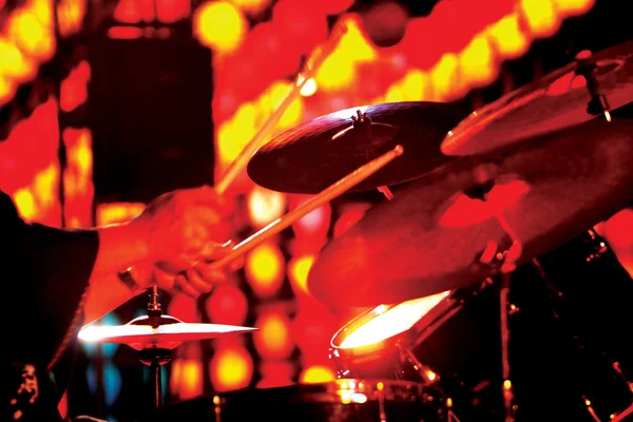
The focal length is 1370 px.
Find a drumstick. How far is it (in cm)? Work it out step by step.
Location: (309, 205)
Edge pixels: (212, 266), (402, 148)
Apparent size = sqrt((402 - 212)**2 + (266 - 148)**2) = 224 px
Real size ~ 29.2 cm
Depth = focal length * real size / apparent size = 1370 * 29.2 / 224 = 178.6 cm
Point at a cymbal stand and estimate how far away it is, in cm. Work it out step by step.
Location: (155, 352)
Edge pixels: (154, 286), (157, 408)
Apparent size = sqrt((157 - 154)**2 + (408 - 286)**2) = 122 px
Real size ~ 21.4 cm
Depth = focal length * real size / apparent size = 1370 * 21.4 / 122 = 240.3 cm
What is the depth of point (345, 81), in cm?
317.0
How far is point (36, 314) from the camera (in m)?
1.674
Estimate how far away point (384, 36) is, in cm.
318.4
